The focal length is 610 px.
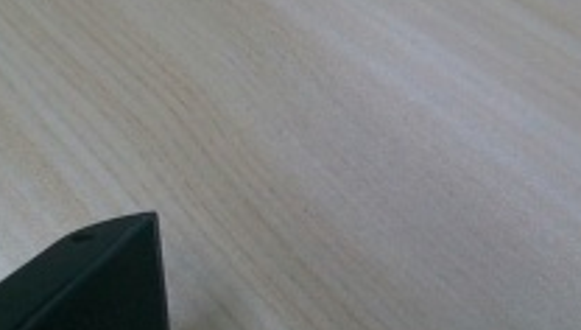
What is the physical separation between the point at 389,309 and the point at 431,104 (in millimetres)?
41

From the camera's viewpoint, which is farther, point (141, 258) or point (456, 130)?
point (456, 130)

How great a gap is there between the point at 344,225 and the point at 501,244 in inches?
1.06

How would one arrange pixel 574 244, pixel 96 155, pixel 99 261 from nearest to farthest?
pixel 99 261
pixel 574 244
pixel 96 155

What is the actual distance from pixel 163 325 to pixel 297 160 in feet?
0.119

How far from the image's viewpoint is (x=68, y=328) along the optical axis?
2.62 inches

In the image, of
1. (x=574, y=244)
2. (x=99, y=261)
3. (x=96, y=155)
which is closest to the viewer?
(x=99, y=261)

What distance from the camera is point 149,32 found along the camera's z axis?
0.133 m

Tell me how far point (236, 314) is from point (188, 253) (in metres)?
0.014

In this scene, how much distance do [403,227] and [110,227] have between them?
47 millimetres

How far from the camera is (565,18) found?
0.119 meters

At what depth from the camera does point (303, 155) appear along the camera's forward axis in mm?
112

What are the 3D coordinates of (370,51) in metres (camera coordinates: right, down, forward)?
(0.016, -0.023, 0.122)

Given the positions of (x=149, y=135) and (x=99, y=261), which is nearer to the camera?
(x=99, y=261)

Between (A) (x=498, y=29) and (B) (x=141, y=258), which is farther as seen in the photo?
(A) (x=498, y=29)

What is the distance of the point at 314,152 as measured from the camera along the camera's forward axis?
112 millimetres

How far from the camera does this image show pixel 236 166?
11.3 cm

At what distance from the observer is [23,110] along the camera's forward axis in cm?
12.6

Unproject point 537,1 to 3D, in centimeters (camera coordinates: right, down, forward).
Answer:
(5.2, -3.5, 12.2)

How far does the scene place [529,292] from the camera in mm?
93

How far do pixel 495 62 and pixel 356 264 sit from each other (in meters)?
0.050

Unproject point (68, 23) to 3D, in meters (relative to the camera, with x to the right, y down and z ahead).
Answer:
(-0.045, -0.029, 0.137)

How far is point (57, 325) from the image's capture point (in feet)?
0.213
